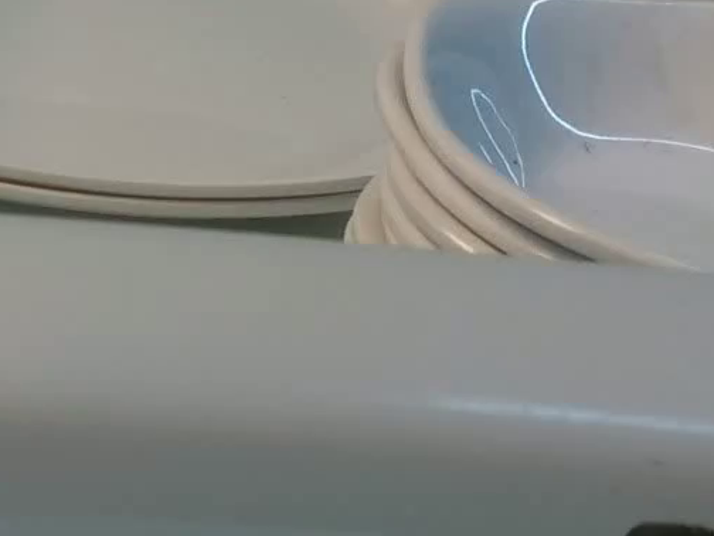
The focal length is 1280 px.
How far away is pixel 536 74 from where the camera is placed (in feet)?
0.894

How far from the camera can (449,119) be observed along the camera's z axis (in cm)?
24.4

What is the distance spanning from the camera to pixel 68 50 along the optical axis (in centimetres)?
45.8

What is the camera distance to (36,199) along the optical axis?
0.372 m

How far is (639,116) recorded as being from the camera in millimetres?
280

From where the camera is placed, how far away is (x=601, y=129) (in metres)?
0.277

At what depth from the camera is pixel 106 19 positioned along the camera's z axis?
480 mm

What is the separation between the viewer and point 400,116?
0.791 ft

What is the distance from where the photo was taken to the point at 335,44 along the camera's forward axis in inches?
19.24
